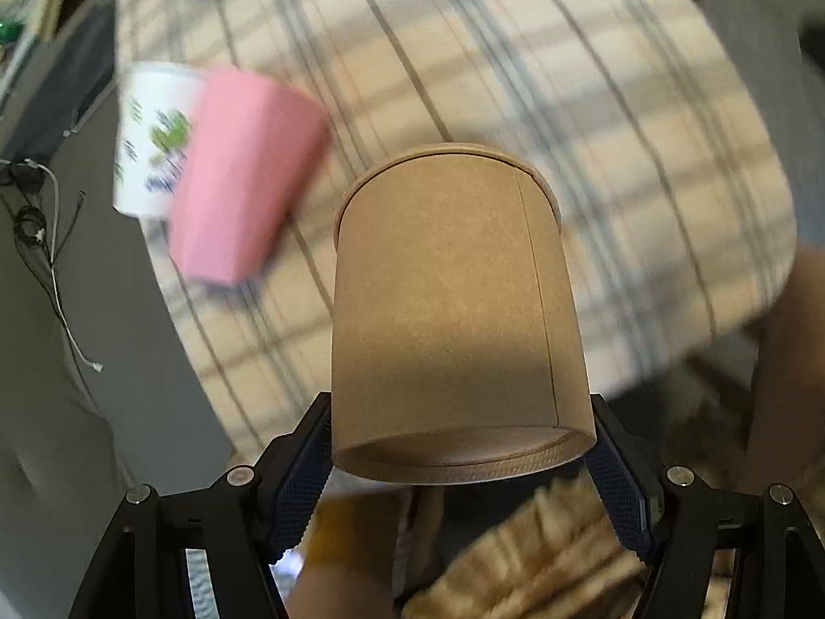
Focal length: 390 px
Which way, closer to the camera or farther from it, must the white paper cup at <152, 135> be carried to arrive at the brown paper cup at <455, 303>?

closer

Imagine someone sliding the checked cloth at <536, 79> over to the white paper cup at <152, 135>. Right or left, in the image?

left

To bring the brown paper cup at <455, 303> to the white paper cup at <152, 135>, should the robot move it toward the left or the right side of the image?

left

Which direction on screen, down or up, brings the white paper cup at <152, 135> to the brown paper cup at <455, 303>?

down

Relative to the pink cup at <243, 178>, is the brown paper cup at <455, 303> farther from or closer to the camera?

closer

Please state how far the checked cloth at <536, 79> has to travel left/right, up/down and forward/back, in directions relative to the camera, to get to the pink cup at <243, 178>. Answer in cm. Count right and up and forward as positive.

-12.9, -6.0, -3.1

Given a 10cm finger opening, is the brown paper cup at <455, 303> too wide? Write 1 for yes and 0 for no.

0

